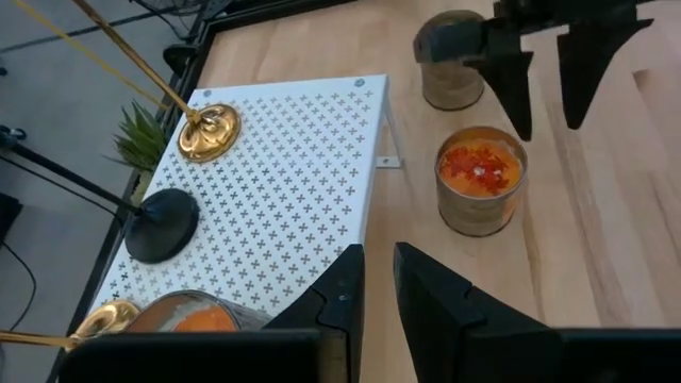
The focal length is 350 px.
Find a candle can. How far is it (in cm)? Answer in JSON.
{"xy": [476, 214], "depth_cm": 30.7}
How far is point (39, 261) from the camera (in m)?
1.772
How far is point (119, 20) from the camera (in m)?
2.641
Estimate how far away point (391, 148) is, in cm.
43.5
